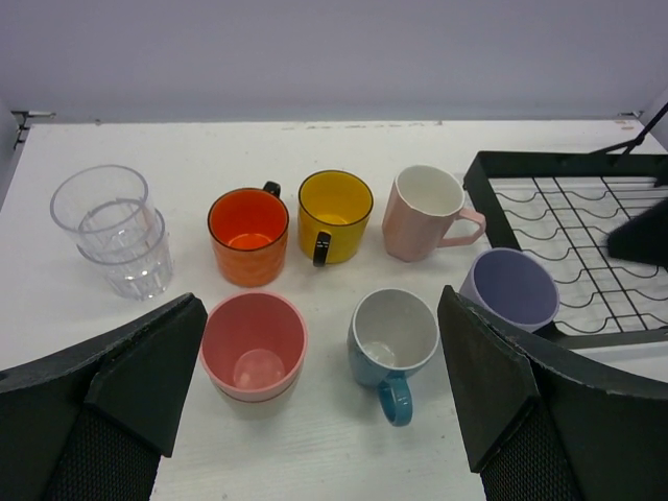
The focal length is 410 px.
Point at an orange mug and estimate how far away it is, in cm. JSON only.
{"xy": [248, 218], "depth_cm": 49.0}
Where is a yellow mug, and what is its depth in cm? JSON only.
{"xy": [335, 198], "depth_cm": 52.5}
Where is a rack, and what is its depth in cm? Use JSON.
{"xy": [550, 206], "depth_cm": 61.4}
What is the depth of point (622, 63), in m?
0.75
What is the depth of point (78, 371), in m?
0.08
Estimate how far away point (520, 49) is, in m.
0.68
